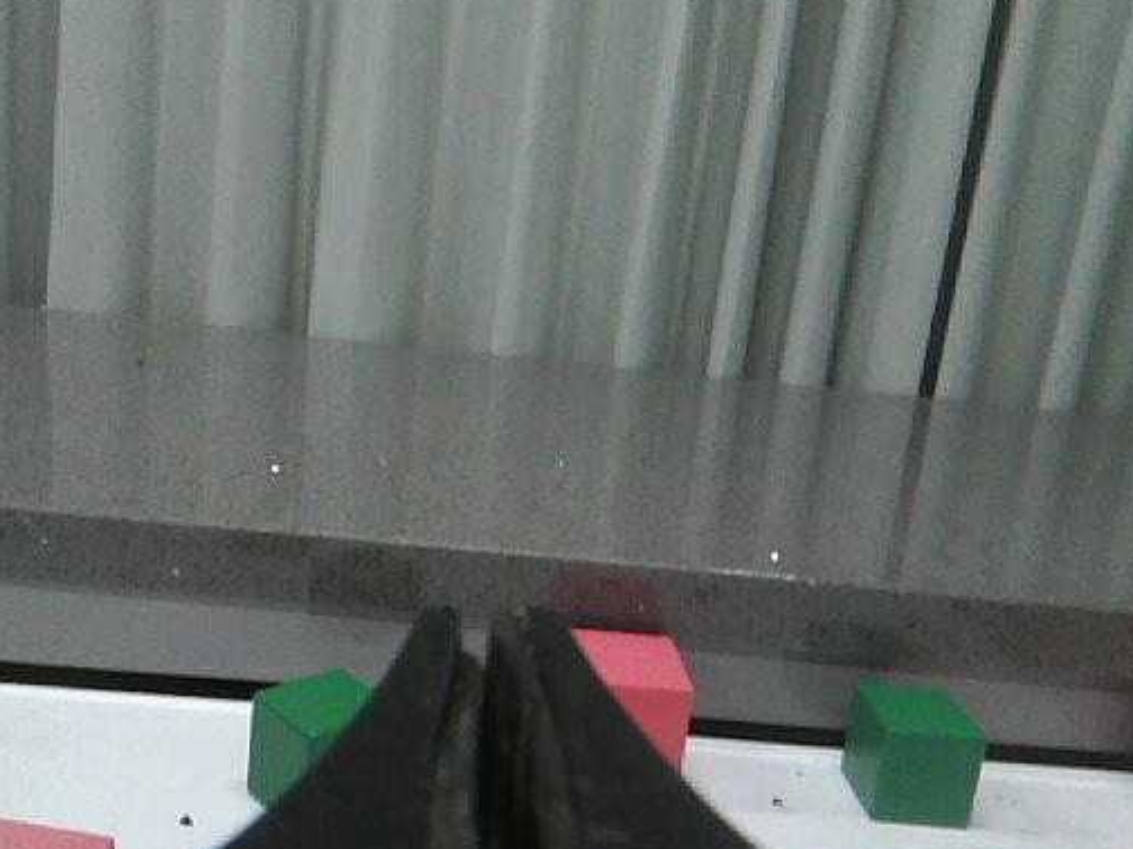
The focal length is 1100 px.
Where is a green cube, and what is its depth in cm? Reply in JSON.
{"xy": [916, 746], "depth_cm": 52.1}
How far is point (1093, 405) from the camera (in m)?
1.23
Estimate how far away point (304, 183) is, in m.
1.19
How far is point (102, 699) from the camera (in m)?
0.57
